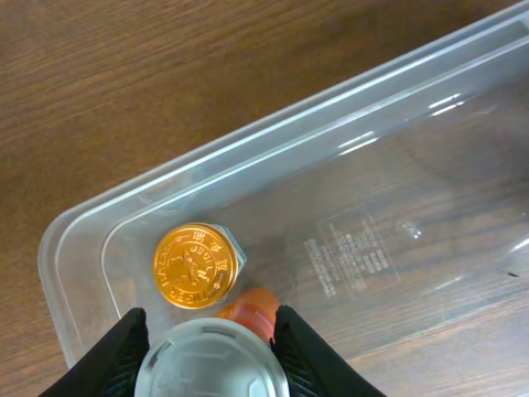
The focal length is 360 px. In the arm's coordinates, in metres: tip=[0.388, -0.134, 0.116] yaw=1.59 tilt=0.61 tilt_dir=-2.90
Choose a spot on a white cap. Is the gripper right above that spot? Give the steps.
White cap: pixel (209, 360)
Going straight down, the gripper lands at: (211, 325)
Error right in the picture: about 0.003 m
Error up in the picture: about -0.004 m
Picture right, in the arm's axes = (cos(yaw), sin(yaw)) = (cos(1.59), sin(1.59)) = (-0.019, 1.000)
Picture up, in the arm's axes = (-sin(yaw), cos(yaw)) = (-1.000, -0.019)
Move = error right * picture right + error up * picture up = 0.003 * (-0.019, 1.000) + (-0.004) * (-1.000, -0.019) = (0.004, 0.003) m
New position = tip + move = (0.388, -0.134) + (0.004, 0.003) = (0.392, -0.131) m
Length of the move = sqrt(0.004^2 + 0.003^2) = 0.005 m
Lined up (within 0.02 m)? 0.005 < 0.02, so yes
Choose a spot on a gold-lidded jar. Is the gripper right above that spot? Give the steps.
Gold-lidded jar: pixel (197, 258)
Going straight down, the gripper lands at: (211, 325)
Error right in the picture: about -0.017 m
Error up in the picture: about 0.016 m
Picture right, in the arm's axes = (cos(yaw), sin(yaw)) = (cos(1.59), sin(1.59)) = (-0.019, 1.000)
Picture up, in the arm's axes = (-sin(yaw), cos(yaw)) = (-1.000, -0.019)
Move = error right * picture right + error up * picture up = -0.017 * (-0.019, 1.000) + 0.016 * (-1.000, -0.019) = (-0.016, -0.017) m
New position = tip + move = (0.388, -0.134) + (-0.016, -0.017) = (0.372, -0.151) m
Length of the move = sqrt((-0.016)^2 + (-0.017)^2) = 0.023 m
Lined up (within 0.02 m)? 0.023 >= 0.02, so no
